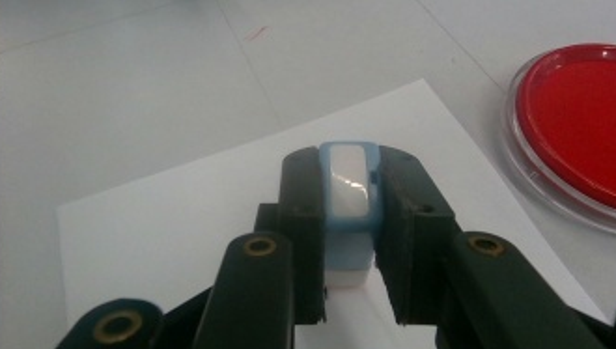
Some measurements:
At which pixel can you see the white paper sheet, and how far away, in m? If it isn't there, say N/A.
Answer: [196, 217], 0.142 m
